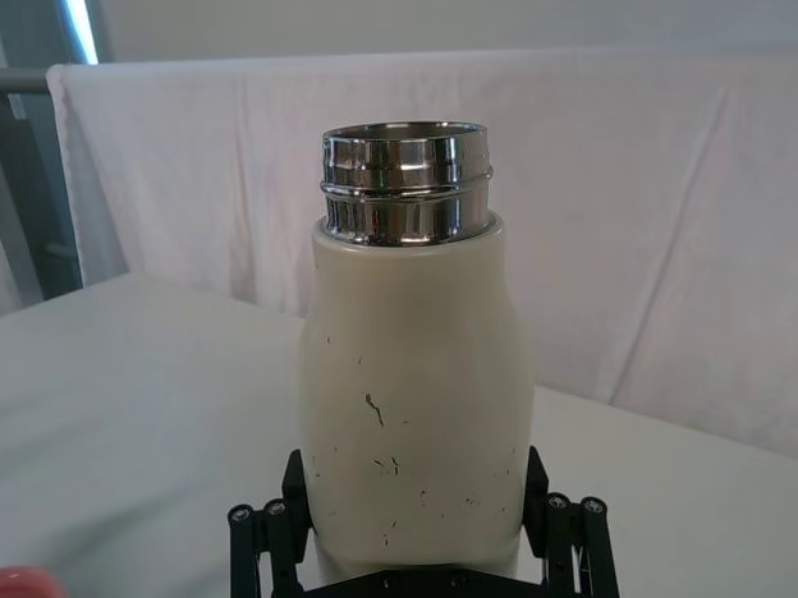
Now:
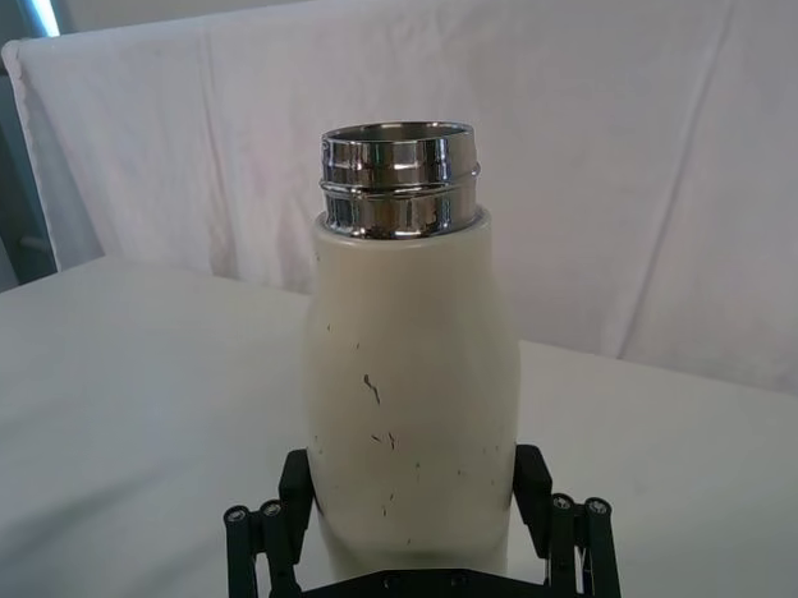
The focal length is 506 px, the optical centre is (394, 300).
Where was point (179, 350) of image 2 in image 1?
[202, 372]
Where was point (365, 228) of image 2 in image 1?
moved
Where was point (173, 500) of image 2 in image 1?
[199, 518]
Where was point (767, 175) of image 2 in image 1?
[753, 248]
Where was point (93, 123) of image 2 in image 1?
[128, 145]
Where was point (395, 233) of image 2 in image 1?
moved
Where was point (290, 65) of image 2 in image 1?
[319, 110]
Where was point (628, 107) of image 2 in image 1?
[629, 177]
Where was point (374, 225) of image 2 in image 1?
moved
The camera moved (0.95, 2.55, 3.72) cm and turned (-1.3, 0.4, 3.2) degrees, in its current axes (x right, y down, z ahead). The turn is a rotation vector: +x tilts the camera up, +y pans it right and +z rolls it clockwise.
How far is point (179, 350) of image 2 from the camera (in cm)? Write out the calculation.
In image 1: (202, 372)
Lens distortion: small
Corrected for the turn = (202, 372) rotated by (1.3, -0.4, -3.2) degrees = (203, 371)
Shift in x = 203 - 179 = 24 px
Pixels from centre = 203 - 394 = -191 px
Depth = (focal length × move right - pixels from centre × move ahead) / shift = (506 × 0.95 - (-191) × 3.72) / 24 = (480.7 - (-710.52)) / 24 = 1191.22 / 24 = 49.6 cm
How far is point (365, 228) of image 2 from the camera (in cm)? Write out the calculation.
In image 1: it moved, so can't triangulate
Estimated depth ≈ 11.7 cm
